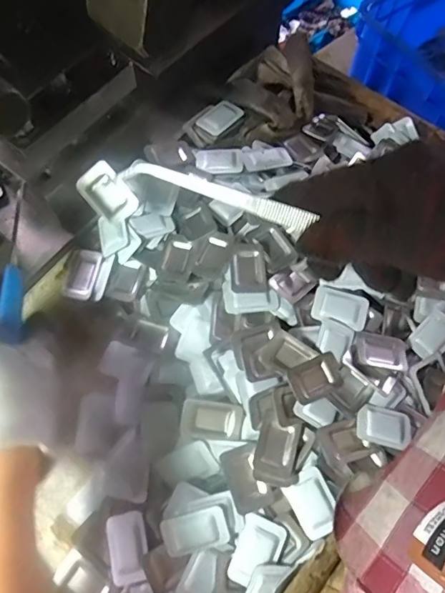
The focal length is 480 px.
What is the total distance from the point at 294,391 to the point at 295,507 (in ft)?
0.243

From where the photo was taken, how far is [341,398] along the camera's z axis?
329 mm

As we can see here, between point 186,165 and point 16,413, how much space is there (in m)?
0.254

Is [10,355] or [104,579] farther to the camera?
[104,579]

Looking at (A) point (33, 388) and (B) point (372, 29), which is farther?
(B) point (372, 29)

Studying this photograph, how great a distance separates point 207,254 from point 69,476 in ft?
0.616

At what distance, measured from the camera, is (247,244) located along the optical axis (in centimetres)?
36.5

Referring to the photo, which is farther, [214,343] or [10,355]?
[214,343]

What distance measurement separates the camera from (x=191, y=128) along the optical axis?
0.419 meters

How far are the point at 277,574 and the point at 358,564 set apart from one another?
6.2cm

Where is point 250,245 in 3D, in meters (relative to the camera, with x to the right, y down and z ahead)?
(0.021, -0.039, 0.364)

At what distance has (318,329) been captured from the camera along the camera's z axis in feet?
1.138

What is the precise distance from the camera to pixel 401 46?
1.883ft

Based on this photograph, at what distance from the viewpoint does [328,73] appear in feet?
1.542

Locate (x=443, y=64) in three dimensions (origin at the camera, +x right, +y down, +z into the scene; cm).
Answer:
(32.6, -34.3, 70.2)

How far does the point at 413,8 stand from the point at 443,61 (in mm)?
89

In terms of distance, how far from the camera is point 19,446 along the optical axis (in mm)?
222

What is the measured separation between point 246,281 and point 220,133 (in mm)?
147

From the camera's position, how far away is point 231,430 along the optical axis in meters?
0.319

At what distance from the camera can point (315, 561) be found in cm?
29.3

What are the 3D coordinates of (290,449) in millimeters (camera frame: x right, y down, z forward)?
(45, 101, 314)

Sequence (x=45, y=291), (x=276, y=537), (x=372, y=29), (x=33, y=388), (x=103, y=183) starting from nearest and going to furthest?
(x=33, y=388) → (x=276, y=537) → (x=103, y=183) → (x=45, y=291) → (x=372, y=29)

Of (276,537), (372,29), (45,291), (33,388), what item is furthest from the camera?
(372,29)
